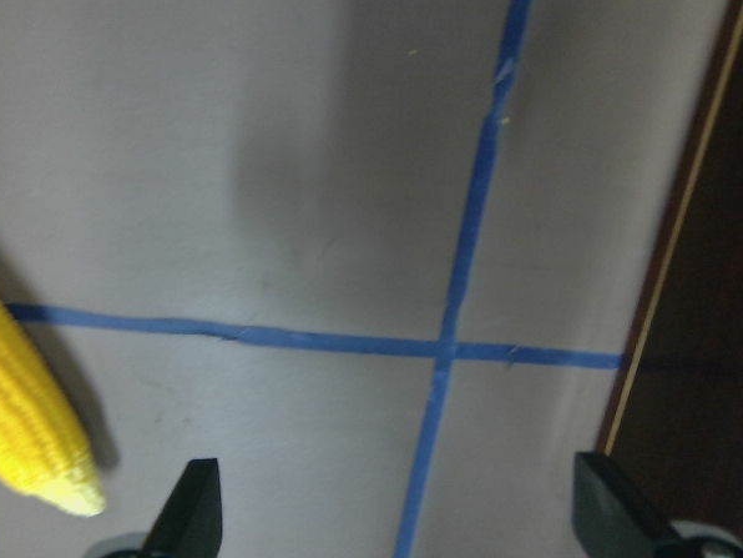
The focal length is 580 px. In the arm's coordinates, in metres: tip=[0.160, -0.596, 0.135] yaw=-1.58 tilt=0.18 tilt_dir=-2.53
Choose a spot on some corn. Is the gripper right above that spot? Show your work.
Corn: at (10, 415)
Spot straight below the gripper: (343, 301)
Offset right in the picture ≈ -0.152 m
Offset up in the picture ≈ -0.030 m
Picture right, in the arm's axes = (cos(yaw), sin(yaw)) = (cos(-1.58), sin(-1.58)) = (-0.009, -1.000)
Picture up, in the arm's axes = (-sin(yaw), cos(yaw)) = (1.000, -0.009)
Move = offset right * picture right + offset up * picture up = -0.152 * (-0.009, -1.000) + (-0.030) * (1.000, -0.009) = (-0.029, 0.152) m
New position = tip + move = (0.160, -0.596) + (-0.029, 0.152) = (0.131, -0.444) m
Distance to move = sqrt((-0.029)^2 + 0.152^2) = 0.155 m
Lined up (within 0.02 m)? 0.155 >= 0.02, so no
